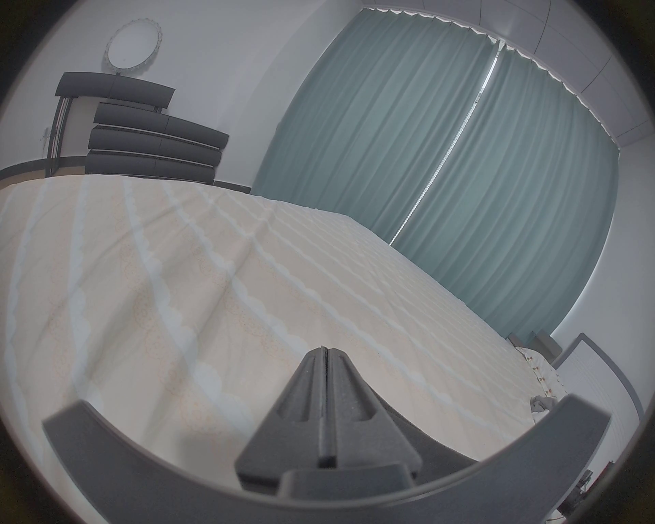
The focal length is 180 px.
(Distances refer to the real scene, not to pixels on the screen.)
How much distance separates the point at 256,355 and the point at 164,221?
208 millimetres

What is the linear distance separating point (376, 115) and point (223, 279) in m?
1.66

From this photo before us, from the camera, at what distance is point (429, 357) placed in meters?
0.23

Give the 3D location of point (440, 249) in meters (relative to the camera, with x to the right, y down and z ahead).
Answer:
(0.827, -0.089, 1.155)

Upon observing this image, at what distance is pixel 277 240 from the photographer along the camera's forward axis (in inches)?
11.87

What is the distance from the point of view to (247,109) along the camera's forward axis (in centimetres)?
123.7

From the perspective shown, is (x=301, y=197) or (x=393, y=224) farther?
(x=301, y=197)

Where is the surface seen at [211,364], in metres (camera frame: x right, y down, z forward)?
(-0.077, 0.068, 0.095)

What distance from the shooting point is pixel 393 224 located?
1.28 meters

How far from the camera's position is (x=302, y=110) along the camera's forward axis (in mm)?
1434

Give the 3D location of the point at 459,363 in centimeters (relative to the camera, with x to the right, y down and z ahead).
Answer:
(24.7, 18.9, 25.5)

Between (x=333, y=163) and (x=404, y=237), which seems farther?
(x=333, y=163)

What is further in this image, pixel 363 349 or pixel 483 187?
pixel 483 187

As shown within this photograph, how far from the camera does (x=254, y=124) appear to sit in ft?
4.56

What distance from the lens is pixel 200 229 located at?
0.21 meters

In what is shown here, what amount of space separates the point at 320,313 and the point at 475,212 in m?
1.38

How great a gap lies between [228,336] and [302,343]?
0.212ft

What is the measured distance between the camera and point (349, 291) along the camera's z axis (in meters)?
0.28

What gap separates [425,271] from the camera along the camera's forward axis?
1.23 m

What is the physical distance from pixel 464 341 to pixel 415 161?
1255 millimetres

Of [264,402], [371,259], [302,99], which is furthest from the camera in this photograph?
[302,99]

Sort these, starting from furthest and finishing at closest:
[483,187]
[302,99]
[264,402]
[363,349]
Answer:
[302,99] > [483,187] > [363,349] > [264,402]

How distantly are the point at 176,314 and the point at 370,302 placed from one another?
260 mm
